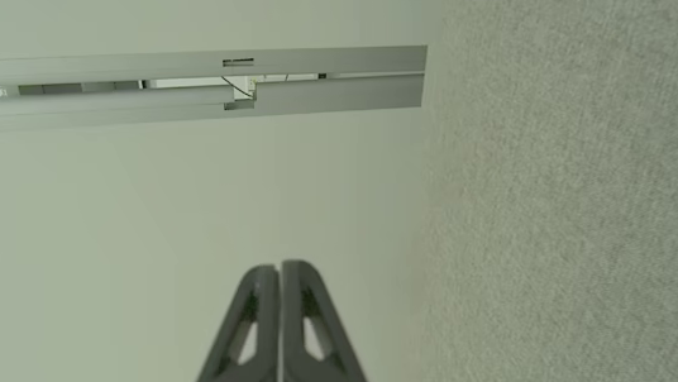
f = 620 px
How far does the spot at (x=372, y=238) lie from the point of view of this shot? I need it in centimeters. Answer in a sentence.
The spot at (x=372, y=238) sits 85.8 centimeters from the camera.

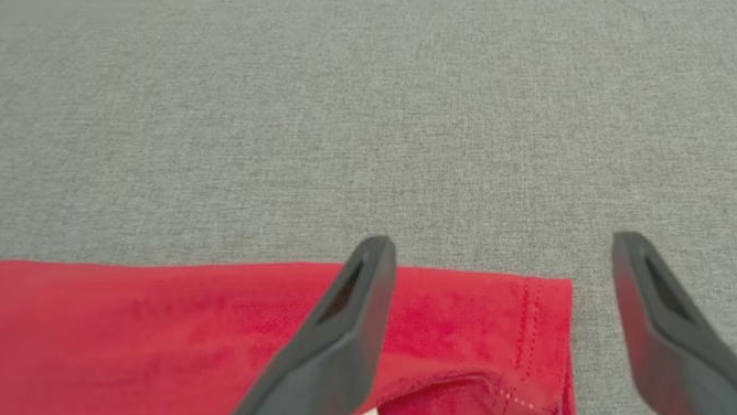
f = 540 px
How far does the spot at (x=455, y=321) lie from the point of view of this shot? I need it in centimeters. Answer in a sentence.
The spot at (x=455, y=321) sits 19.7 centimeters from the camera.

